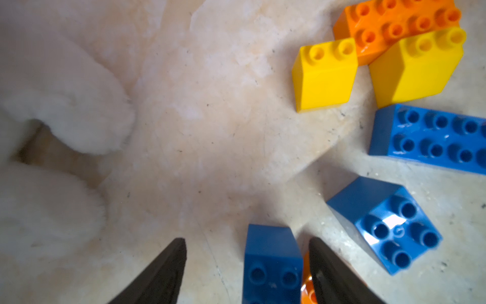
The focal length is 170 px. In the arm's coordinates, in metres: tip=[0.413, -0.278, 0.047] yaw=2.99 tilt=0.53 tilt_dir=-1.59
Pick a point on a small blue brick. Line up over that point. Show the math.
Small blue brick: pixel (271, 263)
Spot straight below the gripper: (245, 246)
Error right in the image ≈ 0.013 m
Error up in the image ≈ -0.002 m
Image right, in the arm's axes = (cos(yaw), sin(yaw)) = (cos(2.99), sin(2.99)) = (-0.989, 0.151)
Image up, in the arm's axes = (-sin(yaw), cos(yaw)) = (-0.151, -0.989)
Move = error right × image right + error up × image up = 0.013 × (-0.989, 0.151) + (-0.002) × (-0.151, -0.989) = (-0.013, 0.004) m
Goal = tip + move = (0.413, -0.278) + (-0.013, 0.004) = (0.400, -0.274) m
Distance to move = √((-0.013)² + 0.004²) = 0.014 m
Already lined up (within 0.02 m)? 0.014 < 0.02, so yes
